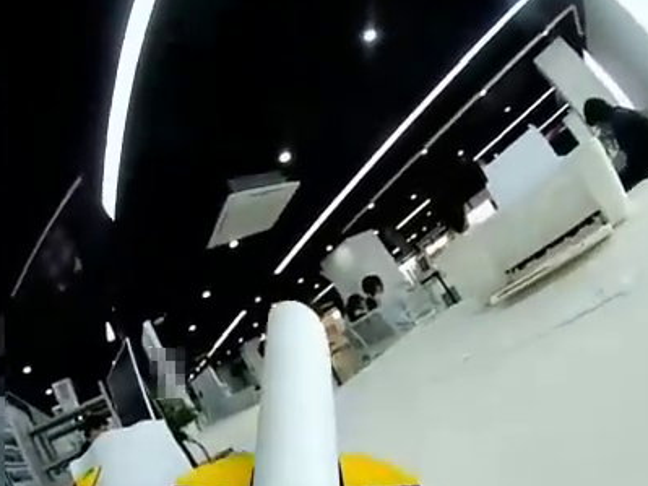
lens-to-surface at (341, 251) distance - 239.0 inches.
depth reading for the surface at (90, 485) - 11.0 inches.
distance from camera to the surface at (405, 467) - 8.6 inches.
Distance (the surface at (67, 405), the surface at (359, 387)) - 193.2 inches.
